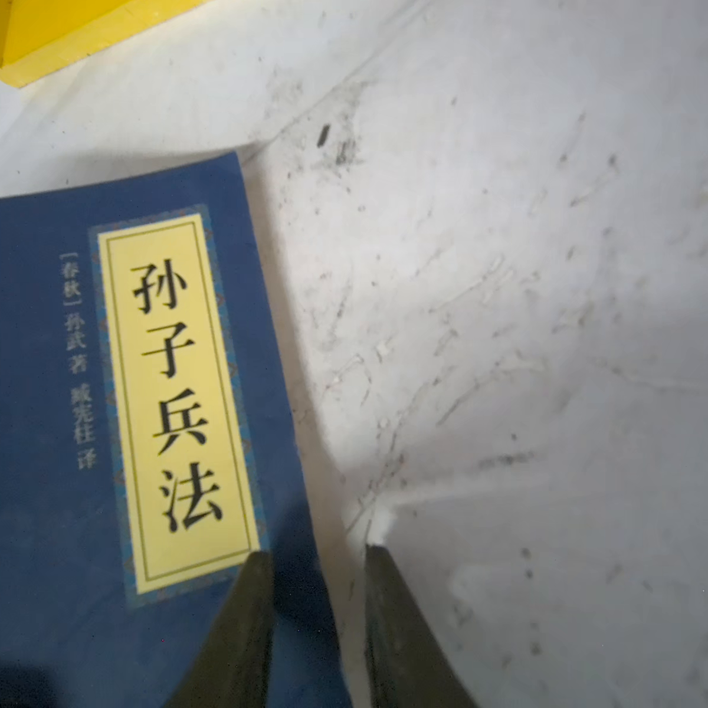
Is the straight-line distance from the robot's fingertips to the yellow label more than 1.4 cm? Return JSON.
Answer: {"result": true}
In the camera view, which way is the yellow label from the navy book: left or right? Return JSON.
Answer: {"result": "right"}
